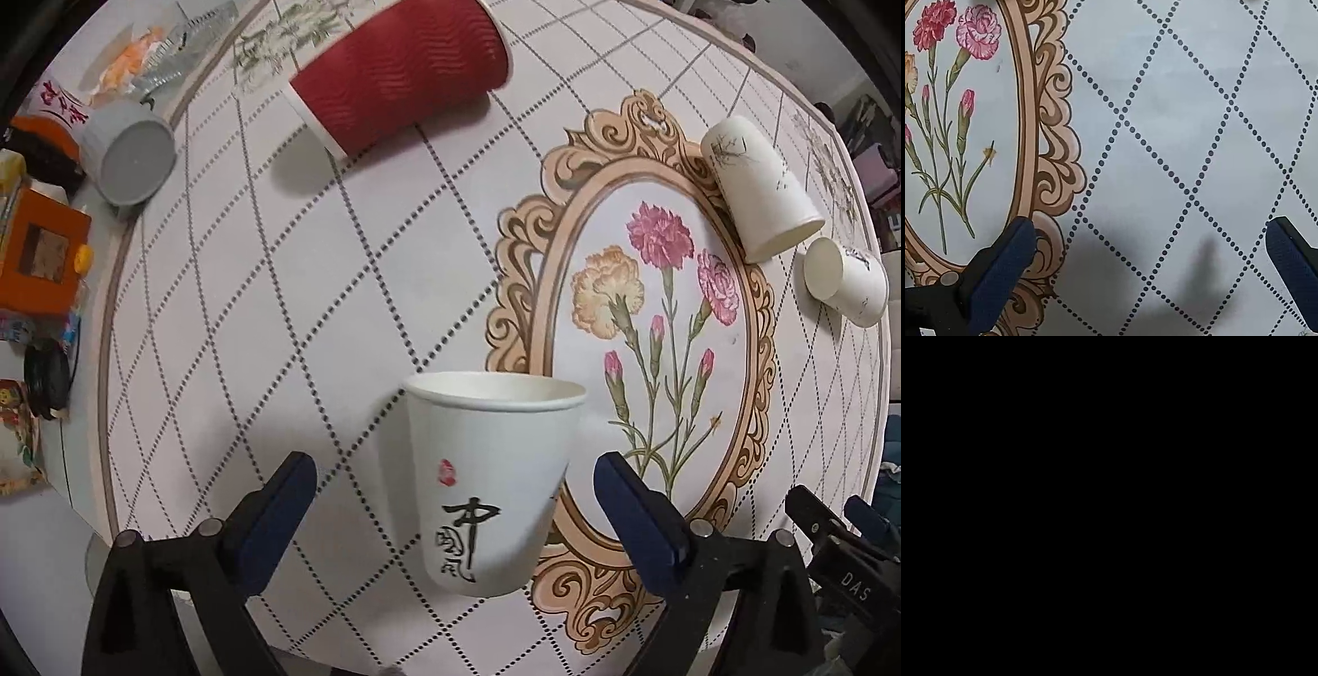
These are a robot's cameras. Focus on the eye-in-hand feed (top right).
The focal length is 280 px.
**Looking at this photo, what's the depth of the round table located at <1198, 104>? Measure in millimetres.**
about 158 millimetres

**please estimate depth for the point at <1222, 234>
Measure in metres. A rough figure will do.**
about 0.16 metres

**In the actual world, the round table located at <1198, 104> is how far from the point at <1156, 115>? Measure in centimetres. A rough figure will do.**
about 3 centimetres

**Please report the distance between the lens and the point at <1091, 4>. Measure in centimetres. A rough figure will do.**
about 16 centimetres

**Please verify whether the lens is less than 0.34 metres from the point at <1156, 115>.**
yes

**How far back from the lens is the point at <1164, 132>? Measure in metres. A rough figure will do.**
about 0.16 metres

